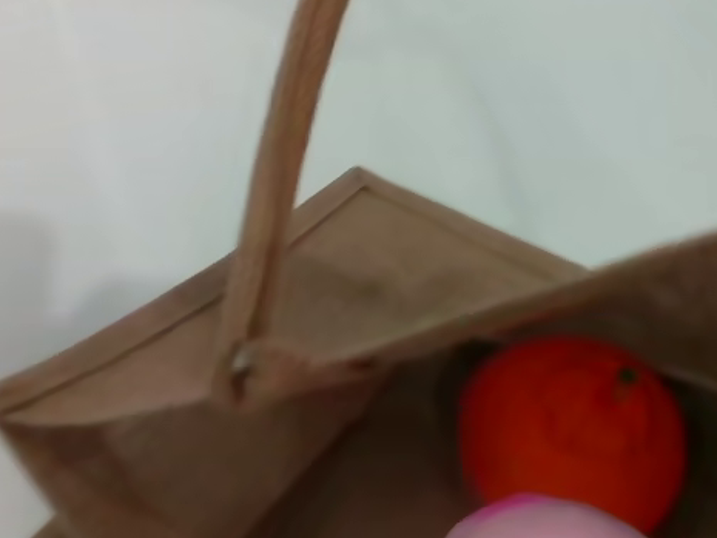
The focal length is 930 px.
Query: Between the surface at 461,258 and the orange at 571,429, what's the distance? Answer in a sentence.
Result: It comes to 13.2 cm.
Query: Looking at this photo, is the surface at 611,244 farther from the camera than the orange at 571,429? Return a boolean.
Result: True
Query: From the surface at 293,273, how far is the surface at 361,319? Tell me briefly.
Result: Best guess: 4.5 cm.
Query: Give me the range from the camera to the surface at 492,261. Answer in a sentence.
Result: I'd estimate 43.0 cm.
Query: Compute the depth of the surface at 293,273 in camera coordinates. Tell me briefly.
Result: Roughly 42.8 cm.
